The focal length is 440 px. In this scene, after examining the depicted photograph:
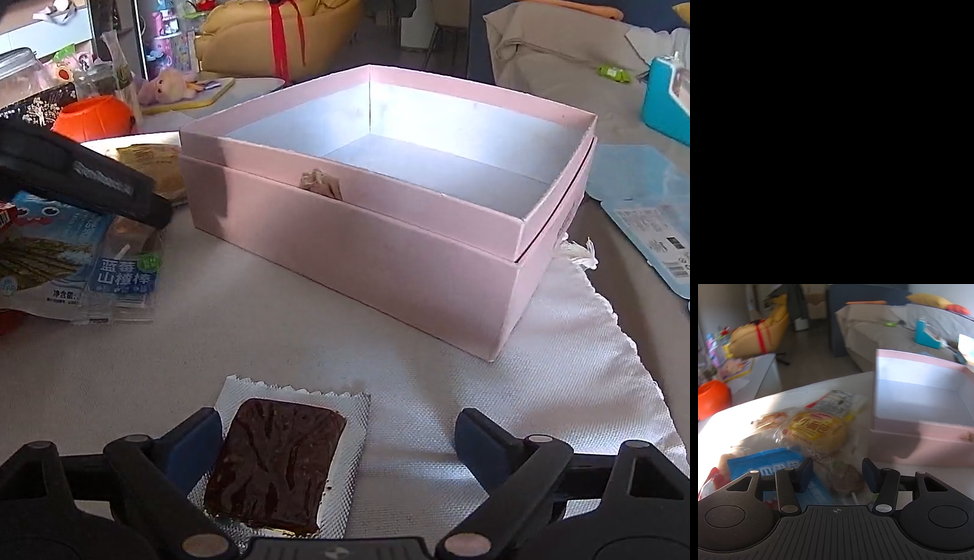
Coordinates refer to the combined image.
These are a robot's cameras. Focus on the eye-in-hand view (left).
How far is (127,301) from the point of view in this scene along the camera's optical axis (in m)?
0.211

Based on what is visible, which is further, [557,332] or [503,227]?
[557,332]

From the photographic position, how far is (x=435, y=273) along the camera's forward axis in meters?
0.166

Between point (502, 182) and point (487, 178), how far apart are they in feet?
0.038

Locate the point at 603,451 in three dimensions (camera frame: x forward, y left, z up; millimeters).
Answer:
(136, -97, -62)

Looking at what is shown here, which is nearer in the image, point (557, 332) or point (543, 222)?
point (543, 222)

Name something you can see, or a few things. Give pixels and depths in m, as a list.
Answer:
- chocolate bar (274, 466): 0.140 m
- white tablecloth (539, 386): 0.165 m

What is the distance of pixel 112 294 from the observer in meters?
0.210

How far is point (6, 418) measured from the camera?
0.148 metres

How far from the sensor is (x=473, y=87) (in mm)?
290

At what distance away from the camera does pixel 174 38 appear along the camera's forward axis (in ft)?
8.889

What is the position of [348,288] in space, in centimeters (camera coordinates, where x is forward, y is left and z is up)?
(20.5, -0.2, -0.4)

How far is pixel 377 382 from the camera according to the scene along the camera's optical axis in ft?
0.559

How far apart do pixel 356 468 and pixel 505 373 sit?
2.90 inches

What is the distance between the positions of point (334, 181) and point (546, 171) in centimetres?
19.6

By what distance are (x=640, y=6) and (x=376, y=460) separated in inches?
75.77

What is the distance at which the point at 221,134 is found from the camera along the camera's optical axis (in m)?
0.244

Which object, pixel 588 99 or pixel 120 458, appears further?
pixel 588 99
